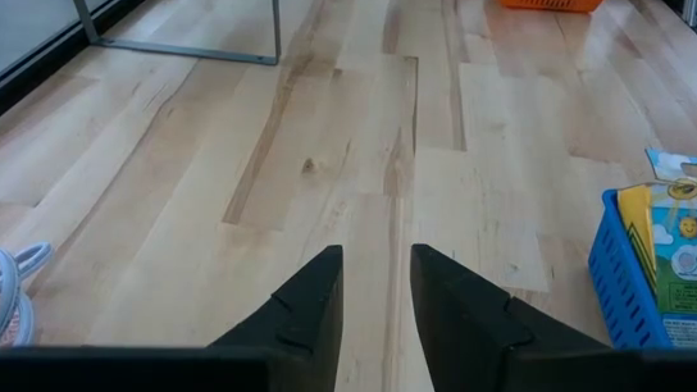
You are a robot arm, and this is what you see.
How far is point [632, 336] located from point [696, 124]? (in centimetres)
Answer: 28.9 cm
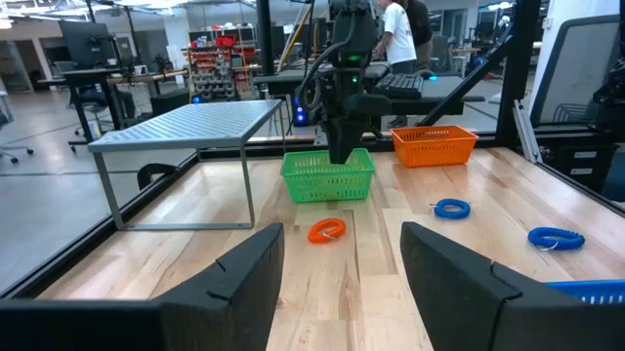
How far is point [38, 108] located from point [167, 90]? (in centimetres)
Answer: 205.3 cm
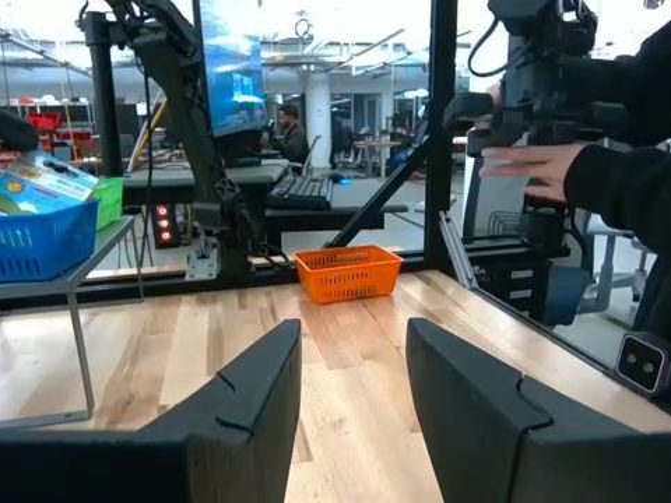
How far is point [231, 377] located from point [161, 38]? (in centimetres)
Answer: 61.9 cm
